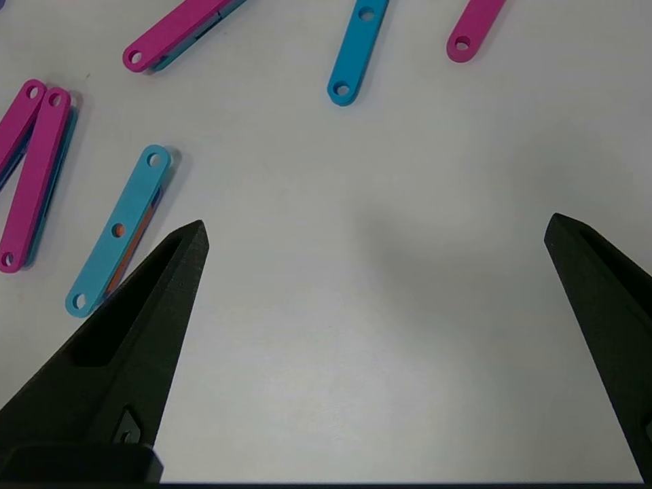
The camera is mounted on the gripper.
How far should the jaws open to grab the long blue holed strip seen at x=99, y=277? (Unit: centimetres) roughly 2.3 centimetres
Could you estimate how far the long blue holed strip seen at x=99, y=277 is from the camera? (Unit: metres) About 0.275 metres.
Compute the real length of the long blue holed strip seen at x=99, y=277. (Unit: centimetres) I'd say 11.7 centimetres.
